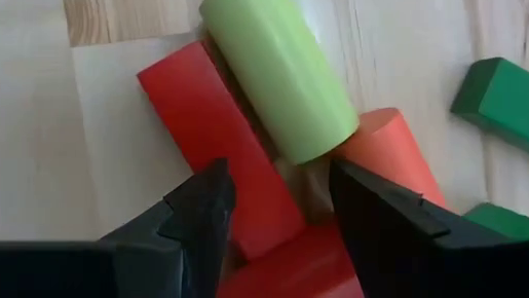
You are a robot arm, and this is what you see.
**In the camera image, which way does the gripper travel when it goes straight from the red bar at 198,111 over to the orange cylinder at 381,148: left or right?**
Right.

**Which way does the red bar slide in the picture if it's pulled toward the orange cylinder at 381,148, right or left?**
Right.

